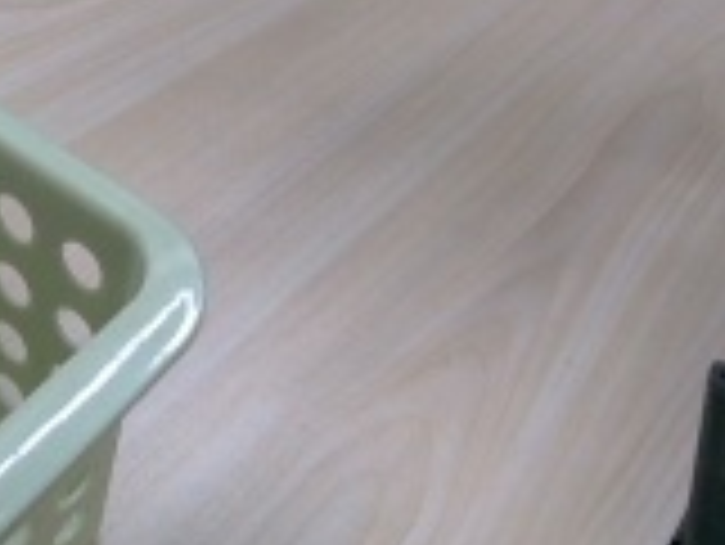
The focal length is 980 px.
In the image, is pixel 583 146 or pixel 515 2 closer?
pixel 583 146

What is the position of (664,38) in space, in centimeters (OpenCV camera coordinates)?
(11.8, -9.2, 41.3)

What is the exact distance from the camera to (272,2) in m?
0.36

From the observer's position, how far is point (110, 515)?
202 millimetres

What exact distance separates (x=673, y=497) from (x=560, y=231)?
9.3 cm

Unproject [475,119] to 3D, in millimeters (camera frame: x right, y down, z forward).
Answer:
(37, -51, 341)

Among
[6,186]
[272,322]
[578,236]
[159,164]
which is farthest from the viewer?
[578,236]

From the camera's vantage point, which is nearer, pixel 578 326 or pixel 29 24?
pixel 578 326

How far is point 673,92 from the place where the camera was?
1.267 feet

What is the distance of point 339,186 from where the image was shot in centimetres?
29.8

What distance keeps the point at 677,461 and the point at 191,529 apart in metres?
0.13

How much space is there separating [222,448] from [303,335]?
43 millimetres

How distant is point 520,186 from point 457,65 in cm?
6.4

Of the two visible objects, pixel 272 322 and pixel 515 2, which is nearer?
pixel 272 322

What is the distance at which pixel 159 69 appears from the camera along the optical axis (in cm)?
31.5

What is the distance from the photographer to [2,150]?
0.15 m

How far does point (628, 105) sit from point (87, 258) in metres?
0.27

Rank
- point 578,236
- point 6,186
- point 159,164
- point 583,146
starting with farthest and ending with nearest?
point 583,146 > point 578,236 > point 159,164 > point 6,186

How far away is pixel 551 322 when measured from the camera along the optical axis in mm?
282

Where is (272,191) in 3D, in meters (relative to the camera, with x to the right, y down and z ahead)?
(-0.027, -0.024, 0.289)

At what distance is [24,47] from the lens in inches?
11.98

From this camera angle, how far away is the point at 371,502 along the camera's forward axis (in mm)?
223

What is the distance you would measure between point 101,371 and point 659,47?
1.099ft
